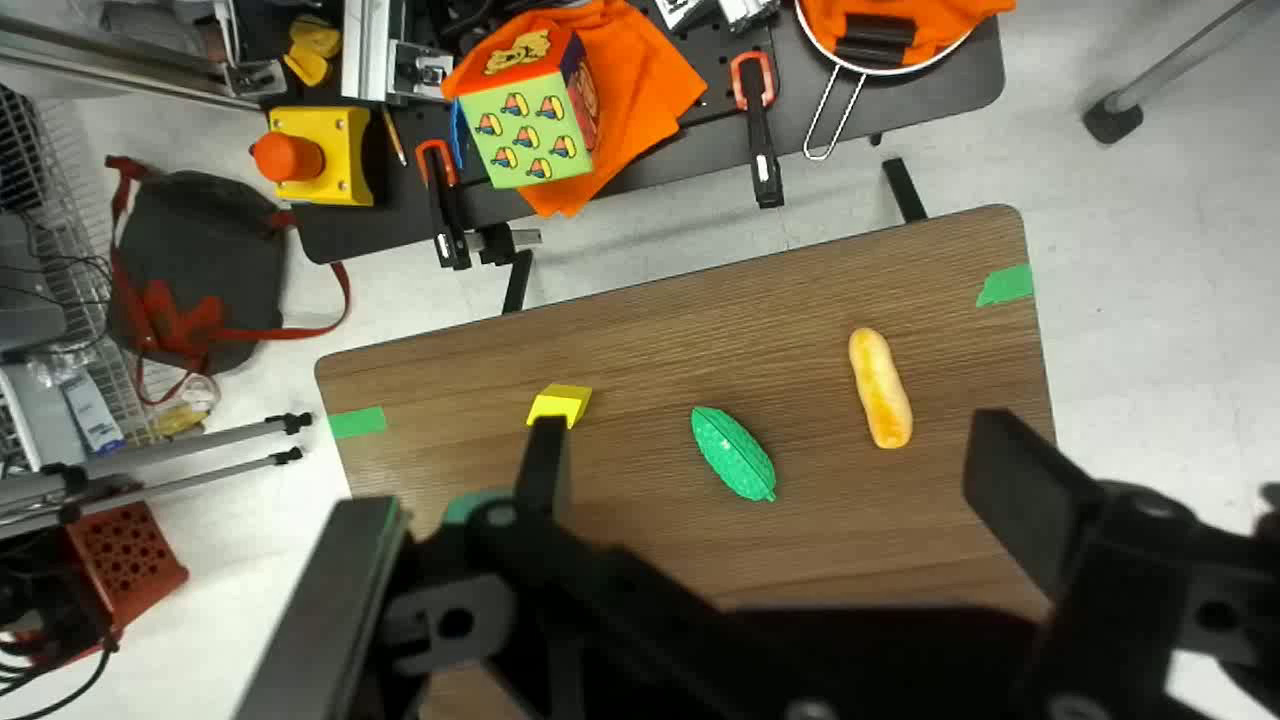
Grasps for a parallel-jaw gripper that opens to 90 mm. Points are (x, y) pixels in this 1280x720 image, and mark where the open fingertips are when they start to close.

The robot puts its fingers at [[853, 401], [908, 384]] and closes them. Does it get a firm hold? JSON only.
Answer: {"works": true}

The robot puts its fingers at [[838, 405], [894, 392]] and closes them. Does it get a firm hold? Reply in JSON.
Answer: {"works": false, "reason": "finger_hits_object"}

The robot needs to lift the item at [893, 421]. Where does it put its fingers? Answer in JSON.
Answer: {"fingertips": [[845, 396], [912, 375]]}

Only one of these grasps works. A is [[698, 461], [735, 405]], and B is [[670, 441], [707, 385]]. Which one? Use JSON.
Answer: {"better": "A", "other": "slips"}

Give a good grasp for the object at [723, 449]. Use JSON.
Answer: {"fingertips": [[708, 469], [762, 426]]}

